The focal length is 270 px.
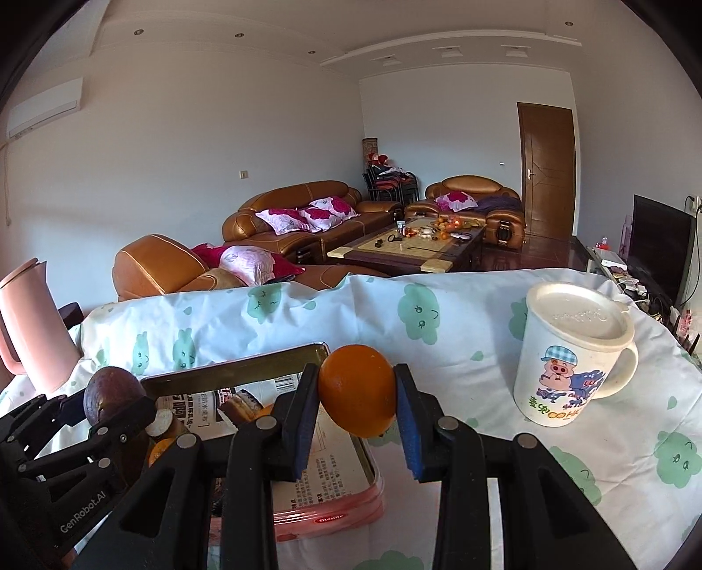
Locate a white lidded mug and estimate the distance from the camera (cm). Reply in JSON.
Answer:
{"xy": [570, 355], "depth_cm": 13.1}

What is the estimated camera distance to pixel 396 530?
0.121 metres

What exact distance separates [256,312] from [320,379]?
0.664 ft

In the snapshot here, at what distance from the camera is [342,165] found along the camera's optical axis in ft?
12.316

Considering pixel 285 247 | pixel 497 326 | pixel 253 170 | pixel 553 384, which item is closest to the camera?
pixel 553 384

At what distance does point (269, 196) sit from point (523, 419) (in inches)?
115.15

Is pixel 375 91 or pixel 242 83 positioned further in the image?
pixel 375 91

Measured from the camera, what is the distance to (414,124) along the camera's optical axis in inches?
140.55

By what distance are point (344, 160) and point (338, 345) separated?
163.62 inches

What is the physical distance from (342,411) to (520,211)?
3.531 m

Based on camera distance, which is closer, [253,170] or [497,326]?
[497,326]

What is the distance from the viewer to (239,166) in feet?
8.003

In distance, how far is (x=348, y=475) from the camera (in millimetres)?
160

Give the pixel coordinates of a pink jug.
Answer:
(31, 324)

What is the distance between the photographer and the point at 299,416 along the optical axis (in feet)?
0.266

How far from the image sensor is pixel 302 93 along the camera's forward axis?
9.203 feet

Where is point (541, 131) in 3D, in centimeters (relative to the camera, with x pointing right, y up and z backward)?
(275.7, 251.5, -264.5)

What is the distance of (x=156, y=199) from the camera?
179.8cm

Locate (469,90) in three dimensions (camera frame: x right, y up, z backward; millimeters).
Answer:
(1756, 3220, -2865)
